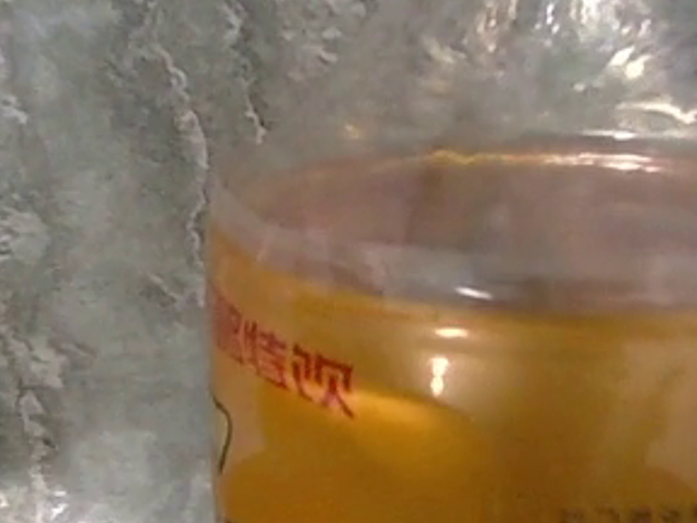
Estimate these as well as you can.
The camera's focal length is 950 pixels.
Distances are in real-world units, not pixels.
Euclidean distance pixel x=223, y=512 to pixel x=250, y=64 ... 49 mm
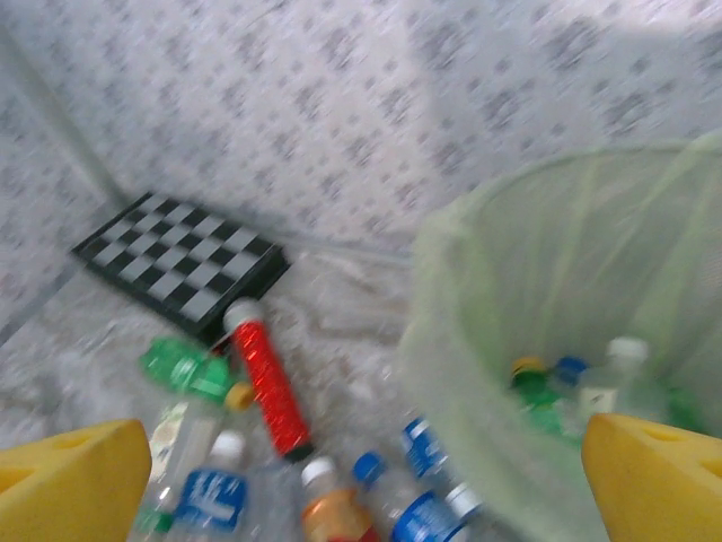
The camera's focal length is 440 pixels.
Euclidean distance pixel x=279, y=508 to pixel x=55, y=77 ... 722 mm
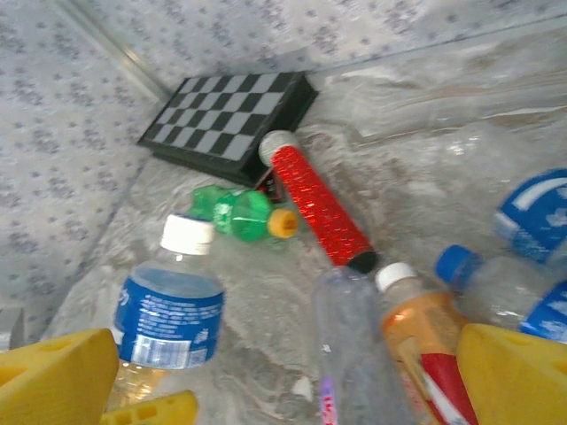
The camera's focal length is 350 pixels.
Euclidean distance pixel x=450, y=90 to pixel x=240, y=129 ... 278 mm
